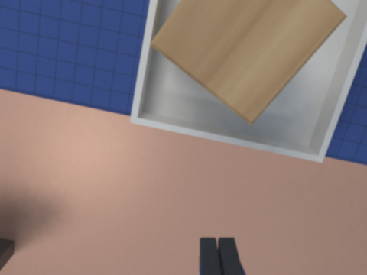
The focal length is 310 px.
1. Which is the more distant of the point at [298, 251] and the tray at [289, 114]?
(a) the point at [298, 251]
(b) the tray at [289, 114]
(a)
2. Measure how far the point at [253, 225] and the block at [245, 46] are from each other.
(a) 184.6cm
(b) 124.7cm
(b)
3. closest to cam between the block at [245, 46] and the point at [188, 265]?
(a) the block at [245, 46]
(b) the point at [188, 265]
(a)
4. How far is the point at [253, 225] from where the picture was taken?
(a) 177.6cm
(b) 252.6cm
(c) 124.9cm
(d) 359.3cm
(c)
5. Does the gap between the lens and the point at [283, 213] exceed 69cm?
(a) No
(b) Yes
(b)
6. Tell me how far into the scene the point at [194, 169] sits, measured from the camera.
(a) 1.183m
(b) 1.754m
(a)
